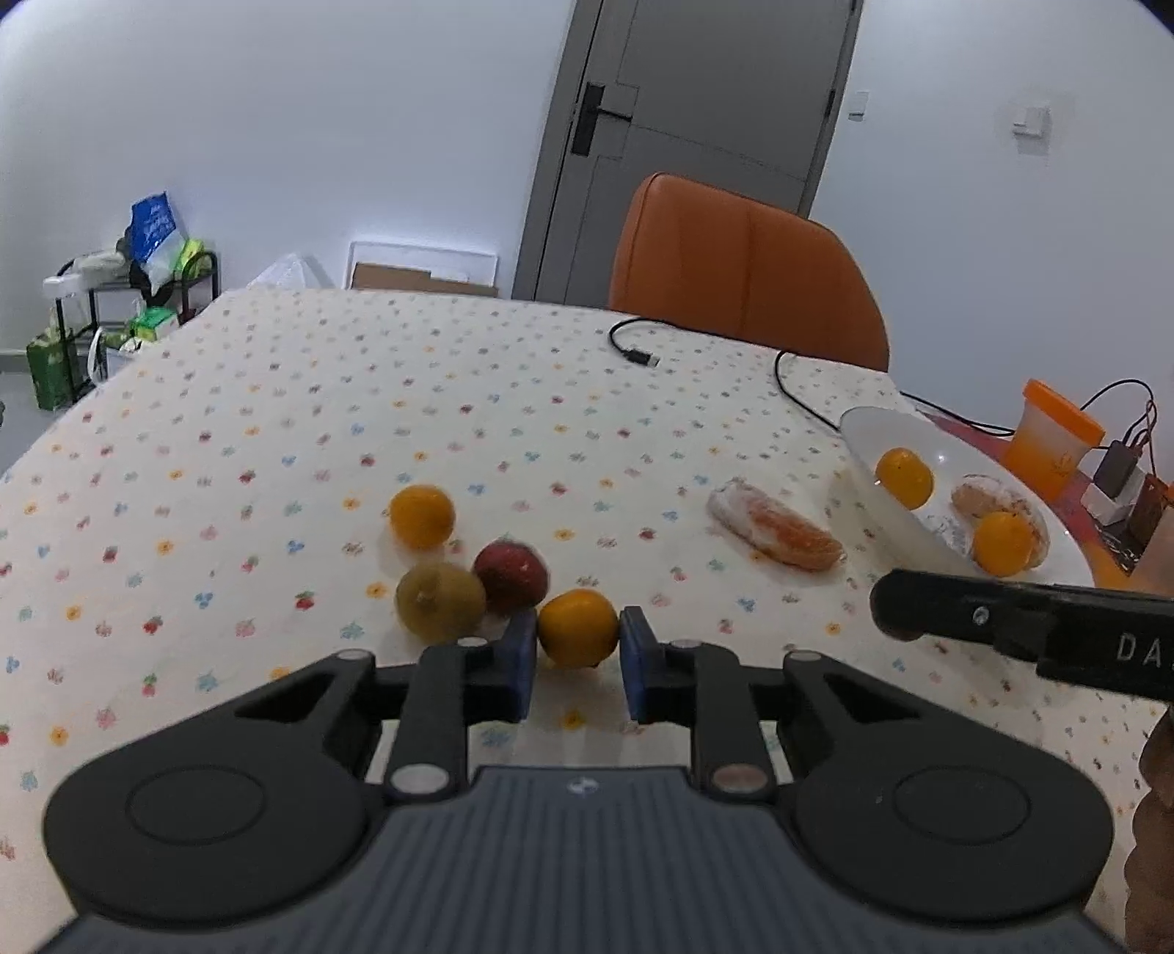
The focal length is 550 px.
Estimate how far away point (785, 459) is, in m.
0.33
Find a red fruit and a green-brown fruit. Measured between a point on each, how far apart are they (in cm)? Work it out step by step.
Red fruit: at (515, 577), depth: about 17.2 cm
Green-brown fruit: at (438, 597), depth: about 15.5 cm
Offset in the image plane: about 2.1 cm
Depth offset = 17.2 - 15.5 = 1.7 cm
Total distance = sqrt(offset in the image plane^2 + depth offset^2) = sqrt(2.1^2 + 1.7^2) = 2.7 cm
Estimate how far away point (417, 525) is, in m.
0.19
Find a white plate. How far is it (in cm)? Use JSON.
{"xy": [870, 432], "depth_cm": 32.7}
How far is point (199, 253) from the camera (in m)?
1.25
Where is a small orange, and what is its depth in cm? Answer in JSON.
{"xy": [1004, 541], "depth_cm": 25.0}
